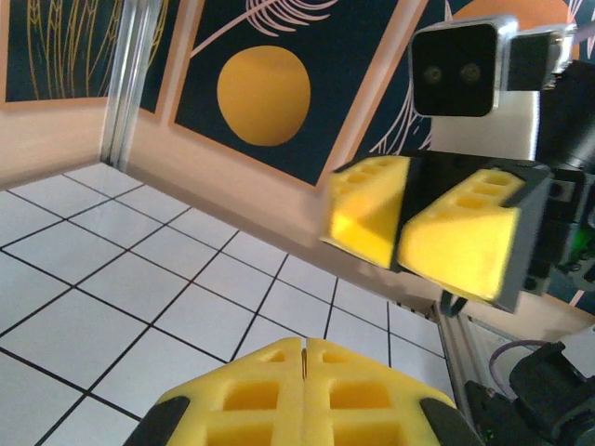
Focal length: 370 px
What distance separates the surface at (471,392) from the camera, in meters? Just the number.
0.524
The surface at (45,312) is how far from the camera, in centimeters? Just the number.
37.5
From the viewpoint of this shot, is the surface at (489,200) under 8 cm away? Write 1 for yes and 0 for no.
0
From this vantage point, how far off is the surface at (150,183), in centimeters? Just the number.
77.7
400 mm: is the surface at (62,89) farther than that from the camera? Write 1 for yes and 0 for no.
1
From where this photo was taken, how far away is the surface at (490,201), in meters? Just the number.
0.131
